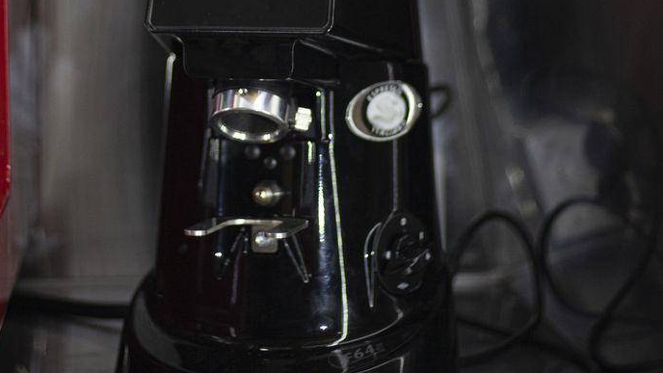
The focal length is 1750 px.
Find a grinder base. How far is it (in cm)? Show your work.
Pixel: (285, 372)
Endpoints: (115, 372), (453, 367)
Span in the image = sqrt((453 - 115)**2 + (372 - 367)**2) = 338 px
Physical span ~ 21.7 cm
Distance = focal length * physical span / span in the image = 1750 * 21.7 / 338 = 112.4 cm
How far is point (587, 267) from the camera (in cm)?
133.3
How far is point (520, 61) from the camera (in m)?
1.44
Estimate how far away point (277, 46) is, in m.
1.09
